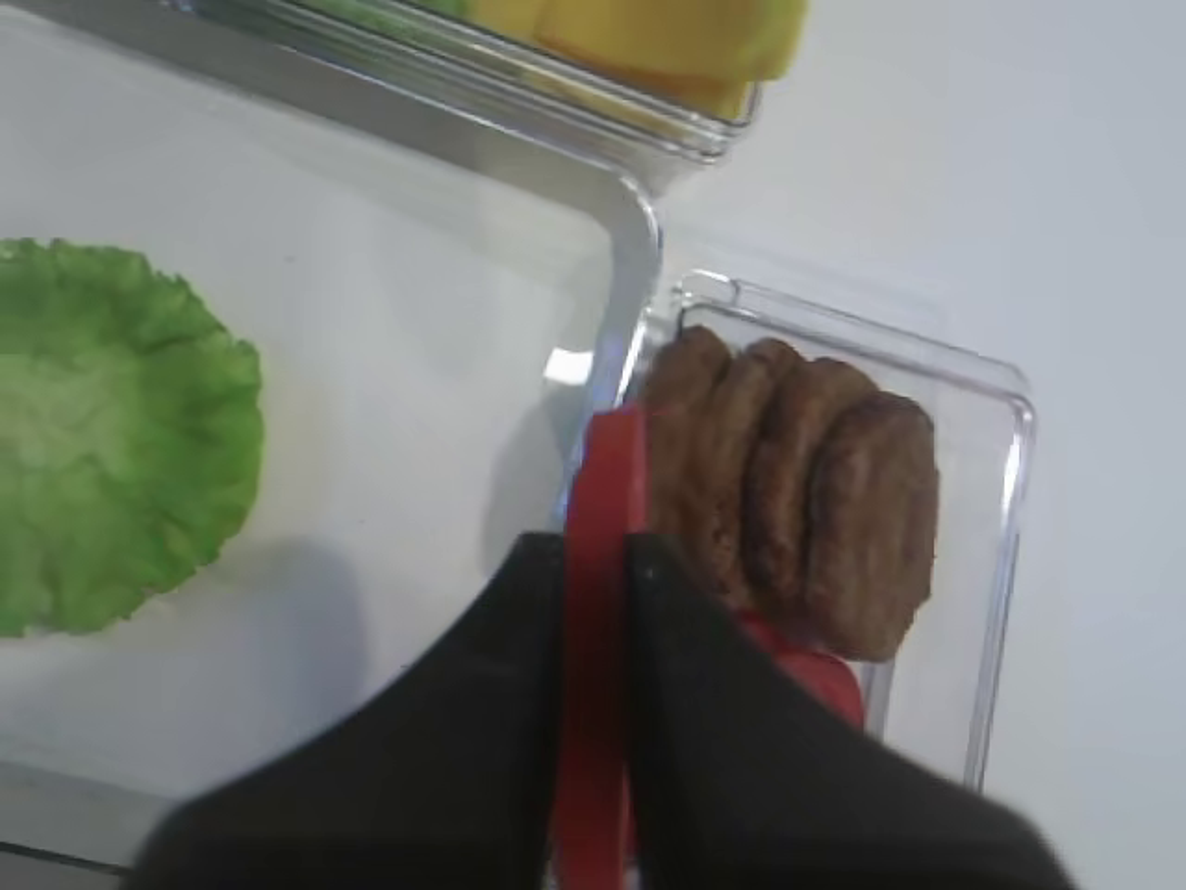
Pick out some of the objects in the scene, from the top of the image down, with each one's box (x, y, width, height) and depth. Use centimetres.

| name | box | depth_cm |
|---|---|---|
| clear plastic container | [169, 0, 593, 189] | 29.2 |
| yellow cheese slice | [537, 0, 271, 83] | 28.3 |
| white tray | [0, 4, 658, 797] | 31.5 |
| yellow cheese slice | [604, 70, 148, 51] | 28.2 |
| green lettuce leaf | [0, 241, 263, 395] | 27.0 |
| clear plastic container | [634, 271, 400, 517] | 34.5 |
| brown meat patty | [641, 326, 91, 214] | 25.4 |
| brown meat patty | [682, 339, 122, 267] | 26.8 |
| brown meat patty | [743, 358, 134, 265] | 27.9 |
| brown meat patty | [804, 393, 136, 269] | 28.9 |
| red tomato slice | [552, 408, 97, 482] | 12.3 |

